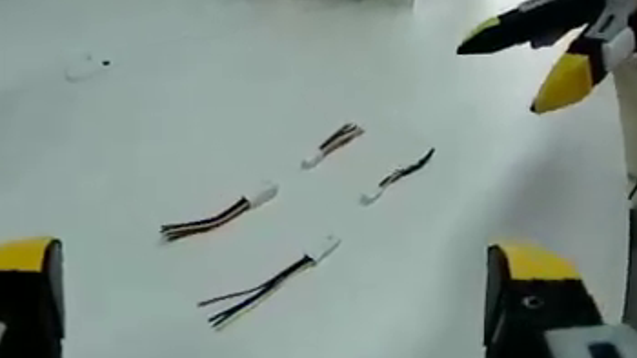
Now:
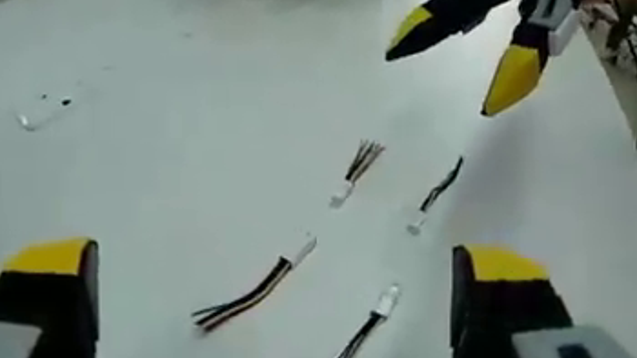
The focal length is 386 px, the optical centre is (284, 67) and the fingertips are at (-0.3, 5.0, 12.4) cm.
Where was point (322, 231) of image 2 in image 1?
[285, 185]
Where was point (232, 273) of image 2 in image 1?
[202, 203]
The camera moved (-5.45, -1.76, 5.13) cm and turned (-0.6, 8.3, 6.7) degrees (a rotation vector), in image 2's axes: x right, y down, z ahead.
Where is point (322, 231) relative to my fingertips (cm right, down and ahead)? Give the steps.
Match in image 1: (285, 185)
Lens distortion: small
With the camera's turn undone = (285, 185) rotated by (0.6, -8.3, -6.7) degrees = (243, 184)
Parallax in x = 243 - 322 = -79 px
Pixels from centre = 243 - 284 = -41 px
Depth = (focal length × move right - pixels from centre × move ahead) / parallax = (386 × (-5.45) - (-41) × 5.13) / (-79) = (-2103.7 - (-210.33)) / (-79) = -1893.37 / (-79) = 24.0 cm
Right of the camera ≈ 2.5 cm
Down from the camera ≈ 10.9 cm
Offset = (right, down, depth) - fingertips = (2.5, 10.9, 24.0) - (-0.3, 5.0, 12.4) = (2.8, 5.9, 11.6) cm
If I closed now, would that point be between the fingertips? no
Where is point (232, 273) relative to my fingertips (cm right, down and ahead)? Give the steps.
Match in image 1: (202, 203)
Lens distortion: large, but it mostly cancels out here
With the camera's turn undone = (202, 203) rotated by (0.6, -8.3, -6.7) degrees = (159, 216)
Parallax in x = 159 - 232 = -73 px
Pixels from centre = 159 - 284 = -125 px
Depth = (focal length × move right - pixels from centre × move ahead) / parallax = (386 × (-5.45) - (-125) × 5.13) / (-73) = (-2103.7 - (-641.25)) / (-73) = -1462.45 / (-73) = 20.0 cm
Right of the camera ≈ -3.1 cm
Down from the camera ≈ 12.0 cm
Offset = (right, down, depth) - fingertips = (-3.1, 12.0, 20.0) - (-0.3, 5.0, 12.4) = (-2.8, 7.0, 7.6) cm
If I closed now, would that point be between the fingertips? no
